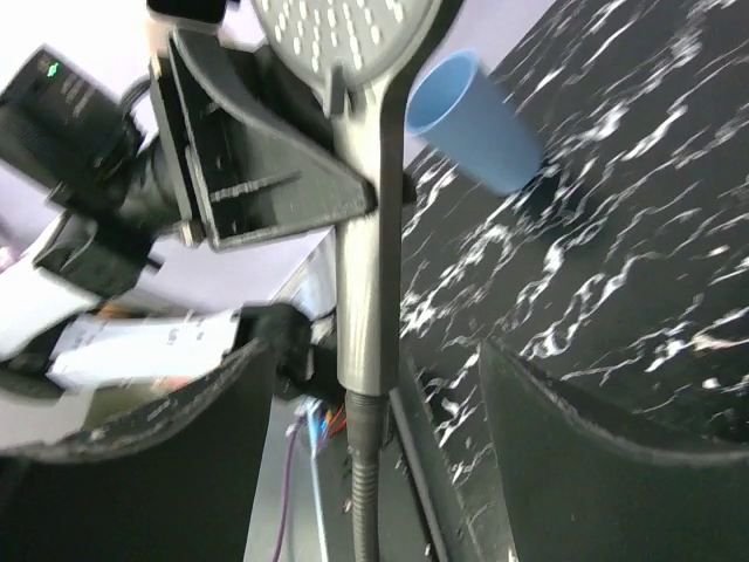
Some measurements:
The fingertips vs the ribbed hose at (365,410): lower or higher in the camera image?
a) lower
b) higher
b)
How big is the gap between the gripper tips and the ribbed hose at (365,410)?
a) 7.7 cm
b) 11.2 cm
a)
